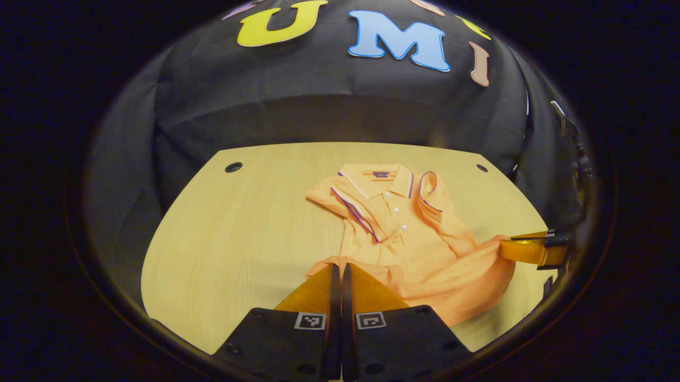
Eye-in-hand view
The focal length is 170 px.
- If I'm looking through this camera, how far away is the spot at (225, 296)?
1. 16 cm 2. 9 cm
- 1
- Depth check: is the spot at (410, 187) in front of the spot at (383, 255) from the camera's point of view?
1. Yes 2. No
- 2
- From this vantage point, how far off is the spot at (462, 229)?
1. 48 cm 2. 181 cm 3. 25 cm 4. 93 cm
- 3
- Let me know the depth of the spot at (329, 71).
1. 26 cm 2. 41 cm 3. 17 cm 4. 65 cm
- 2
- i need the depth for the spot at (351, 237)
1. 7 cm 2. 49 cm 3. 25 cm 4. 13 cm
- 3
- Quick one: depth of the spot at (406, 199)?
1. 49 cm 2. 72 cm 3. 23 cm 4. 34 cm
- 4
